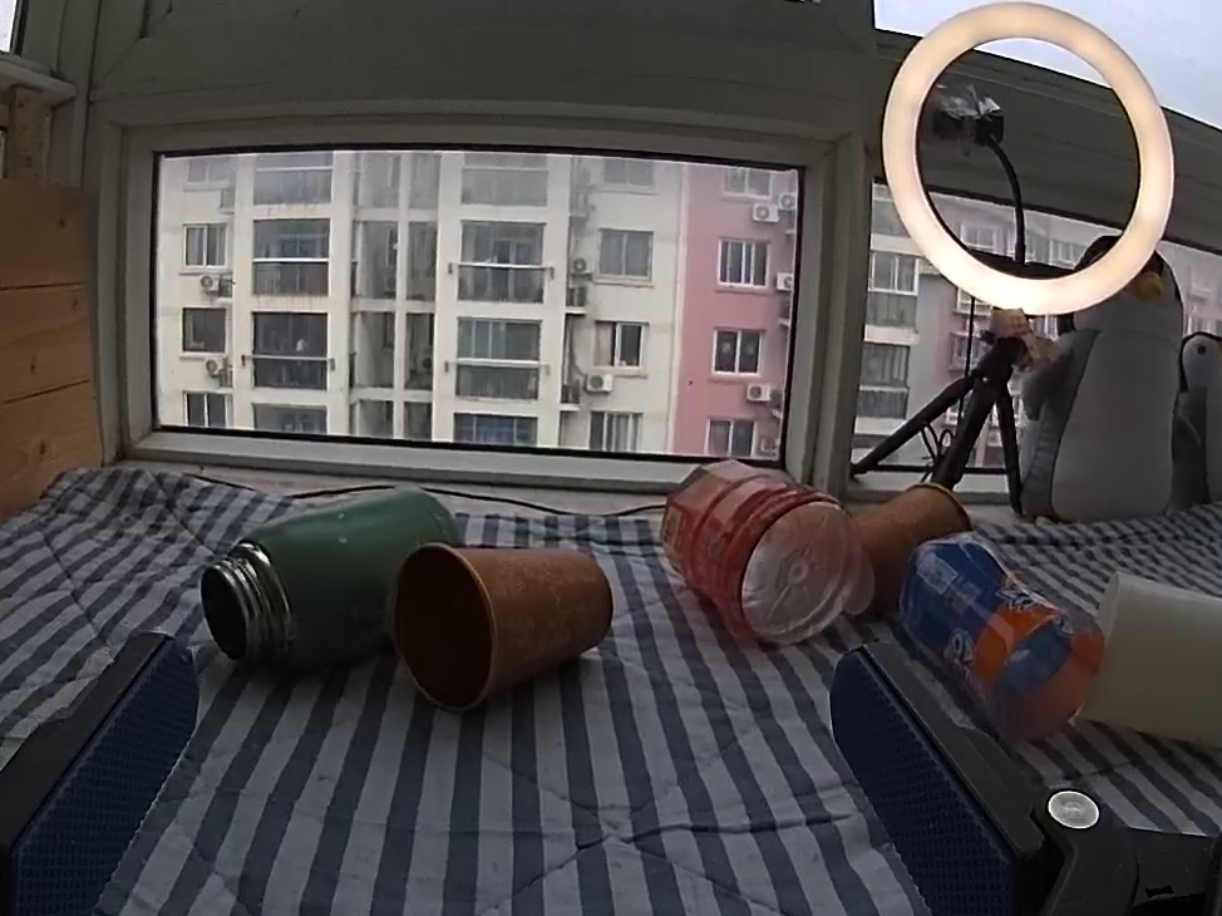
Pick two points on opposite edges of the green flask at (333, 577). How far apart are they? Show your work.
Physical size ≈ 7.5 cm
Edges: (311, 508), (360, 659)
Size in pixels = √((360 - 311)² + (659 - 508)²) = 159 px
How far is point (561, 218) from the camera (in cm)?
69.1
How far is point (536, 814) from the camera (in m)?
0.25
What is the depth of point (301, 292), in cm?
71.7
